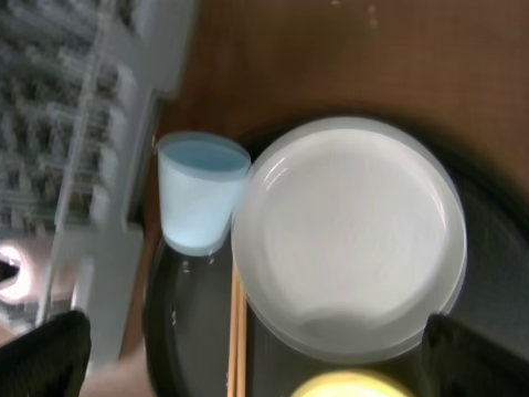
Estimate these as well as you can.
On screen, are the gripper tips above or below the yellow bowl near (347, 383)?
The gripper tips appear above the yellow bowl near (347, 383) in the image.

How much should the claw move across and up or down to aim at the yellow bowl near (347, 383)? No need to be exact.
The move is 3 inches to the right and 6 inches down.

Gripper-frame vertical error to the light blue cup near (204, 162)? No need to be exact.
The TCP, moving up or down in the tool frame to center on the light blue cup near (204, 162), needs to go 1 inch down.

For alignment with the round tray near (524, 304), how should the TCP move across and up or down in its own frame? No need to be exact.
To center the round tray near (524, 304) on the tool axis, the gripper moves 7 inches to the right and 4 inches down.

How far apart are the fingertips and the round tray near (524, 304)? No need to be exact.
About 10 inches.

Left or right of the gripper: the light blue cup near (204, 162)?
Left, that's it.

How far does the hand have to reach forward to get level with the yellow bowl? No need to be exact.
It's 4 inches.

